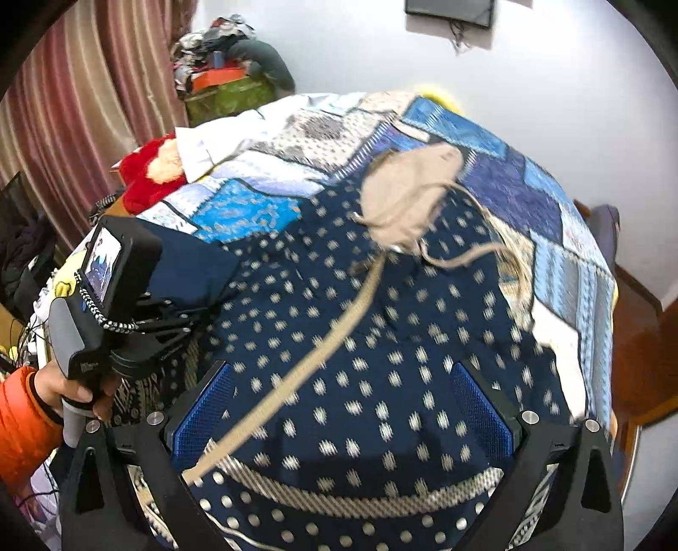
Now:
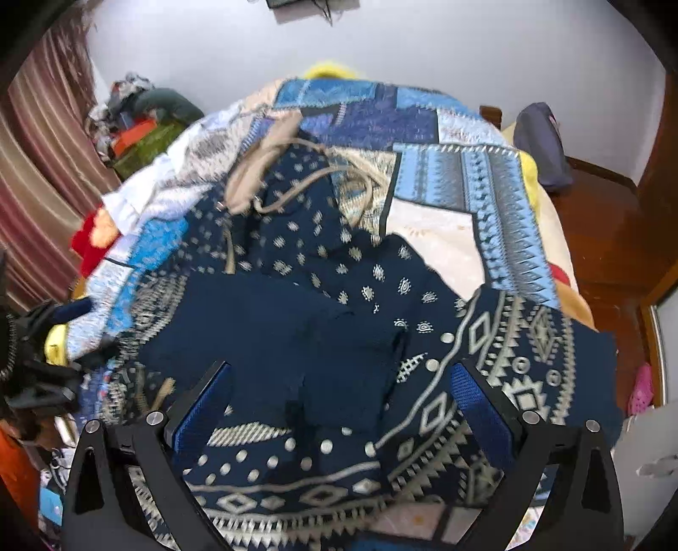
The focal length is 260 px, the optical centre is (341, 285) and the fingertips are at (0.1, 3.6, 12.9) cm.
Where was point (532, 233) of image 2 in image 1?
[607, 362]
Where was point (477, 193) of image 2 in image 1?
[584, 313]
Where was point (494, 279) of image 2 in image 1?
[588, 403]
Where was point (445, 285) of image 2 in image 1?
[565, 401]
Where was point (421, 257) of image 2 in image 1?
[558, 373]
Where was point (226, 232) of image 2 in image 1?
[372, 260]
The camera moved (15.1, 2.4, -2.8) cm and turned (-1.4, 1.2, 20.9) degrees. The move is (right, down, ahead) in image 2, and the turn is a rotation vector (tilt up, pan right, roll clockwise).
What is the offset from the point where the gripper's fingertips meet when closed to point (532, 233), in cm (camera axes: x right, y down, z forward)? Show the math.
Match in image 1: (607, 362)
Lens distortion: too large to triangulate
Estimated depth ~ 22.9 cm
Right of the camera ~ 21.2 cm
Down from the camera ~ -5.8 cm
Offset = (right, down, depth) - fingertips = (21.2, -5.8, 22.9) - (0.1, 3.6, 12.9) = (21.1, -9.4, 10.0) cm
Between the fingers? no
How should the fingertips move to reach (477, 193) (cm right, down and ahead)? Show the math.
Match in image 1: (584, 313)
Lens distortion: too large to triangulate
Estimated depth ~ 26.5 cm
Right of the camera ~ 16.1 cm
Down from the camera ~ -10.9 cm
Offset = (right, down, depth) - fingertips = (16.1, -10.9, 26.5) - (0.1, 3.6, 12.9) = (16.0, -14.5, 13.6) cm
Between the fingers? no
